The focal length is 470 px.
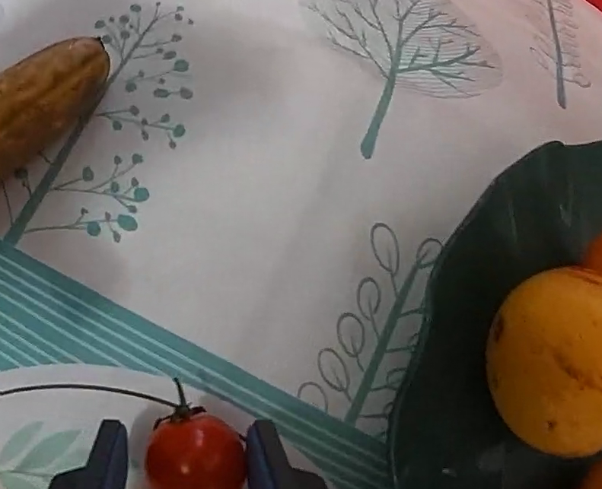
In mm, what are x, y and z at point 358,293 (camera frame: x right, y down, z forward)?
(19, 16, 150)

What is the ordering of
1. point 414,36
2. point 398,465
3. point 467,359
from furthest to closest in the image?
point 414,36 → point 467,359 → point 398,465

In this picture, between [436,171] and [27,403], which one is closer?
[27,403]

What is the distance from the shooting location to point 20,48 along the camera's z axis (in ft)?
0.56

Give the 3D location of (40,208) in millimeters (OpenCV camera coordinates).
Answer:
(-89, -15, 143)

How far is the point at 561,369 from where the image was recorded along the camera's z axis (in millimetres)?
101

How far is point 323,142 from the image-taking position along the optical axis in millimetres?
169

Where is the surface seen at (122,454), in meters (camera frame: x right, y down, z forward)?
(-0.042, 0.051, 0.099)

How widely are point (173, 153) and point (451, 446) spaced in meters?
0.13

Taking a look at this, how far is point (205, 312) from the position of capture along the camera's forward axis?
139 millimetres

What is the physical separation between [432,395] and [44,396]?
0.377 ft

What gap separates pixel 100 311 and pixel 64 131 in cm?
6.8

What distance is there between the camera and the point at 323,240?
15.4 cm

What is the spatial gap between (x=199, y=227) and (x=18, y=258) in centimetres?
6.3

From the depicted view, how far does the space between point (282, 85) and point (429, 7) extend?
0.10 meters

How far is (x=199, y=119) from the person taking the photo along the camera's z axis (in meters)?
0.17

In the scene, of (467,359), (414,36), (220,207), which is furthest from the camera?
(414,36)

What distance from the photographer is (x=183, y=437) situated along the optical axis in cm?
10.6

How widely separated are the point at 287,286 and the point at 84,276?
0.07 m

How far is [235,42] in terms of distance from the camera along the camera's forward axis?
0.599ft

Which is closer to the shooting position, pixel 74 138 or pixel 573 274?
pixel 573 274

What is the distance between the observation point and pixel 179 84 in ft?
0.56

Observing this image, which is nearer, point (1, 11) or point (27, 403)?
point (27, 403)
